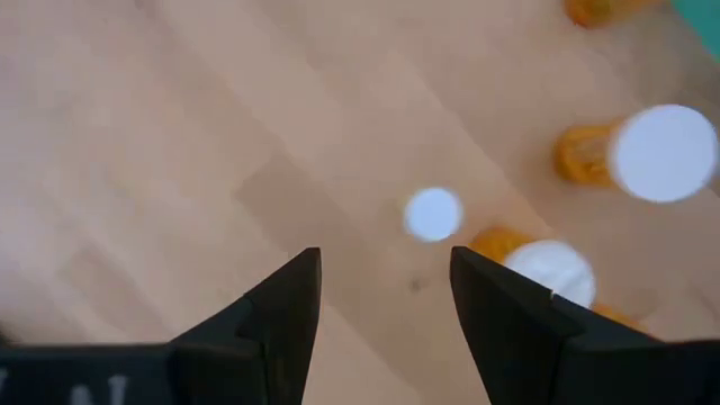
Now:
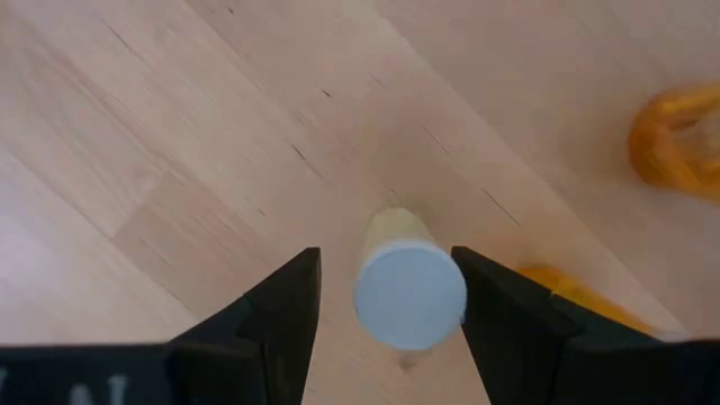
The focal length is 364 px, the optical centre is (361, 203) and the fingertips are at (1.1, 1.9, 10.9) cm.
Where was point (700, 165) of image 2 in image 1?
[588, 168]
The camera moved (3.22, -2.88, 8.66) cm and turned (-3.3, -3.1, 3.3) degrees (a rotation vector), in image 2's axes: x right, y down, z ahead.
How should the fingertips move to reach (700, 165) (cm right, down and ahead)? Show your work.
In image 1: (588, 168)
Lens distortion: small
With the camera's turn undone = (588, 168) rotated by (3.3, 3.1, -3.3) degrees = (615, 131)
Disparity in x = 615 − 700 = -85 px
Pixels from centre = 615 − 361 = 254 px
Depth = (focal length × move right − pixels from centre × move ahead) / disparity = (364 × 3.22 − 254 × 8.66) / (-85) = (1172.08 − 2199.64) / (-85) = -1027.56 / (-85) = 12.1 cm
Right of the camera = (x − centre x) × depth / focal length = (700 − 361) × 12.1 / 364 = 11.3 cm
Down from the camera = (y − centre y) × depth / focal length = (165 − 203) × 12.1 / 364 = -1.3 cm
From the fingertips = (right, down, depth) − fingertips = (11.3, -1.3, 12.1) − (1.1, 1.9, 10.9) = (10.2, -3.2, 1.2) cm
Between the fingers? no
